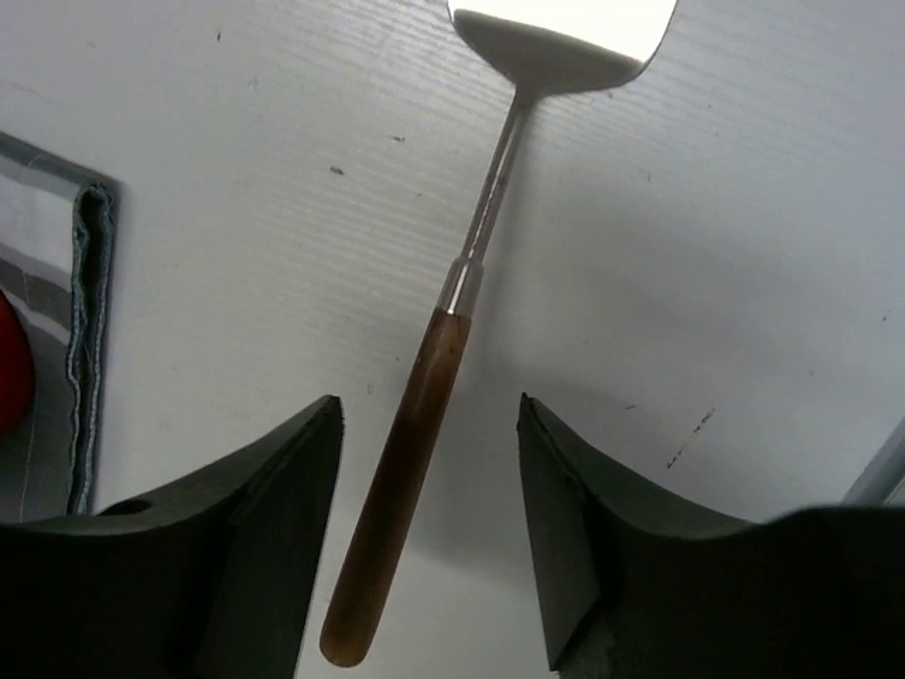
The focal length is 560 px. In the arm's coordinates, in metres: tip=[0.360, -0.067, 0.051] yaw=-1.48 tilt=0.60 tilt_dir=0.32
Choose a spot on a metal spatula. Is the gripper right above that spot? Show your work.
Metal spatula: pixel (552, 45)
Where the gripper would land: (429, 409)
Gap right in the picture ≈ 0.027 m
Gap up in the picture ≈ 0.094 m
Picture right, in the arm's axes = (cos(yaw), sin(yaw)) = (cos(-1.48), sin(-1.48)) = (0.091, -0.996)
Picture up, in the arm's axes = (-sin(yaw), cos(yaw)) = (0.996, 0.091)
Move = gap right × picture right + gap up × picture up = 0.027 × (0.091, -0.996) + 0.094 × (0.996, 0.091) = (0.096, -0.018) m
New position = tip + move = (0.360, -0.067) + (0.096, -0.018) = (0.456, -0.085) m
Distance to move = √(0.096² + (-0.018)²) = 0.098 m
Lined up (within 0.02 m)? 0.098 ≥ 0.02, so no
